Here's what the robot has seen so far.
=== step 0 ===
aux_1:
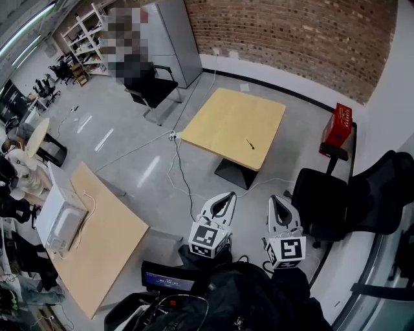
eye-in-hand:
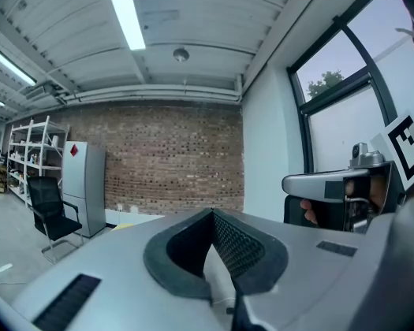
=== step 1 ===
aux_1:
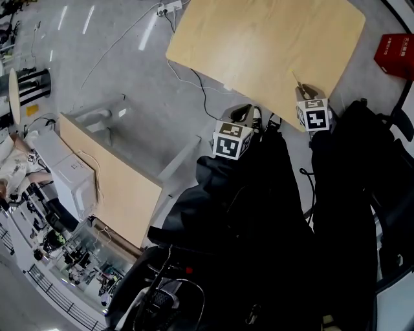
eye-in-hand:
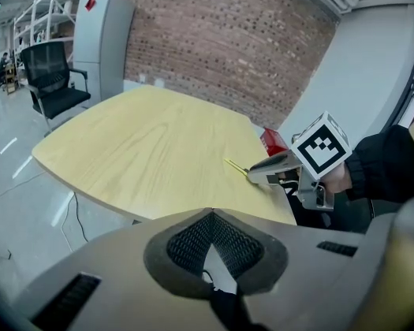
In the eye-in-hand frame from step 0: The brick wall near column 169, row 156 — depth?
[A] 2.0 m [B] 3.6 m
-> [A]
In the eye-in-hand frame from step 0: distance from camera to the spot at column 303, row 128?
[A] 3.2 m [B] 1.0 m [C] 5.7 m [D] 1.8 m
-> [B]
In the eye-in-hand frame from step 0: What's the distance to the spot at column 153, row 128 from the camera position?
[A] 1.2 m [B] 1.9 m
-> [B]
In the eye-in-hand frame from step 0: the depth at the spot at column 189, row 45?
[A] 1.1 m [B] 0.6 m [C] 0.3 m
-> [A]
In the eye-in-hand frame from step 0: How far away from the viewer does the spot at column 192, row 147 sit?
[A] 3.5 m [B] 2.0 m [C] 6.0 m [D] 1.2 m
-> [B]
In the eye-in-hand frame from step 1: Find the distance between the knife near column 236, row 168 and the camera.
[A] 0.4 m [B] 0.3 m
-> [B]
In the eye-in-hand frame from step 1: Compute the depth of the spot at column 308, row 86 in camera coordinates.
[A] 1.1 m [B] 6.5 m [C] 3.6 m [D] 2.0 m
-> [A]
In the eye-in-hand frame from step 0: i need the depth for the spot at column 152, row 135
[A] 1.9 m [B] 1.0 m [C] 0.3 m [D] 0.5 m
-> [A]
